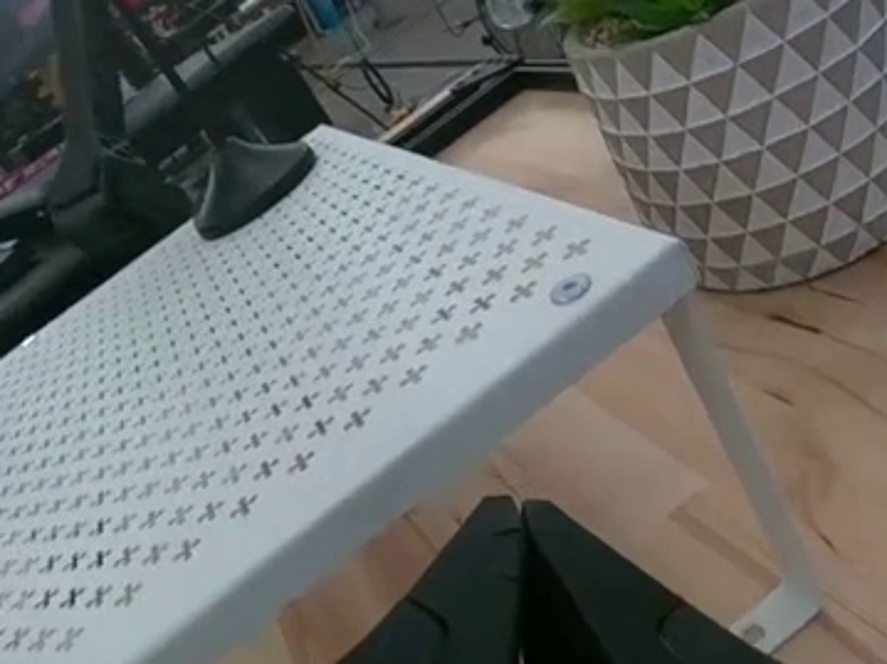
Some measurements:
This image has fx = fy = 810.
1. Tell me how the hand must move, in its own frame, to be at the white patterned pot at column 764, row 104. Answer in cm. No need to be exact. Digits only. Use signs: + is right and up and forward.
[+11, +5, +23]
